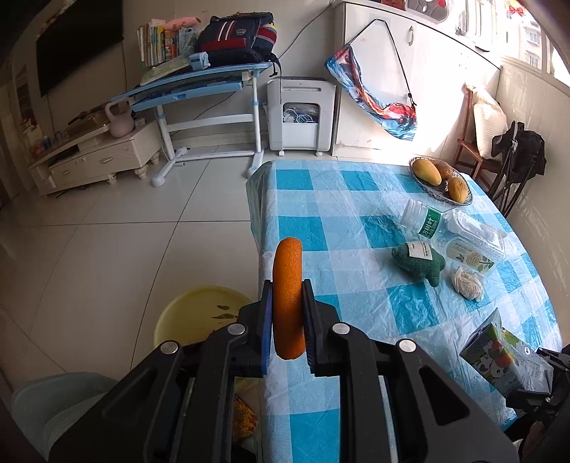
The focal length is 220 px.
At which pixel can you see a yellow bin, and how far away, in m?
(192, 313), 0.422 m

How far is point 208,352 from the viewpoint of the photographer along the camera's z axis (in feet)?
0.21

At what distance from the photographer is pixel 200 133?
136.2 cm

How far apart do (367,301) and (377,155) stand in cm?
127.7

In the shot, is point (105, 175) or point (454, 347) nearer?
point (454, 347)

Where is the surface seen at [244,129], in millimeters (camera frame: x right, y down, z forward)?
(-257, -680, 1345)

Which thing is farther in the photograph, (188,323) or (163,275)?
(163,275)

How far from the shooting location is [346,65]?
2.676ft

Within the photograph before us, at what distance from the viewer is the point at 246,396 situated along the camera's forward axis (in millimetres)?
445

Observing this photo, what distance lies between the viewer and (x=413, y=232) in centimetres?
27.0

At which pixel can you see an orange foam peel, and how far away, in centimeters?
[288, 299], 10.5 centimeters

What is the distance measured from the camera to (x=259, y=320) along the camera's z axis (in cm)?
8.6

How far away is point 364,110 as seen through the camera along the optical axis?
3.201ft

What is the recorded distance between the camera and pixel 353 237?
263mm

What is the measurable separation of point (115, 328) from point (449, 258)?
915mm

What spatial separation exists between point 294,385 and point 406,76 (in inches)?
53.26

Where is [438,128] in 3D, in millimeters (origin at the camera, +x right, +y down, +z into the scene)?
(994, -656, 1032)

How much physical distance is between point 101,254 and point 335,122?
1404mm

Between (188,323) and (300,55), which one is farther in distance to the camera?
(300,55)
